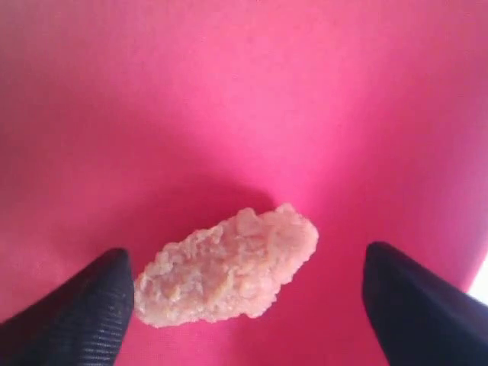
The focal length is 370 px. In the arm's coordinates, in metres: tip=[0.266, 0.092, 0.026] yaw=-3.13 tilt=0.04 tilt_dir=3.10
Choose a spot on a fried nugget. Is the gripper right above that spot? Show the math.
Fried nugget: at (228, 267)
Where the gripper would land: (244, 243)
Gap right in the image ≈ -0.006 m
Gap up in the image ≈ -0.007 m
Image right, in the arm's axes = (cos(yaw), sin(yaw)) = (cos(-3.13), sin(-3.13)) = (-1.000, -0.012)
Image up, in the arm's axes = (-sin(yaw), cos(yaw)) = (0.012, -1.000)
Move = gap right · image right + gap up · image up = -0.006 · (-1.000, -0.012) + (-0.007) · (0.012, -1.000) = (0.006, 0.007) m
New position = tip + move = (0.266, 0.092) + (0.006, 0.007) = (0.272, 0.099) m
Length of the move = √(0.006² + 0.007²) = 0.009 m
Lined up (within 0.02 m)? 0.009 < 0.02, so yes
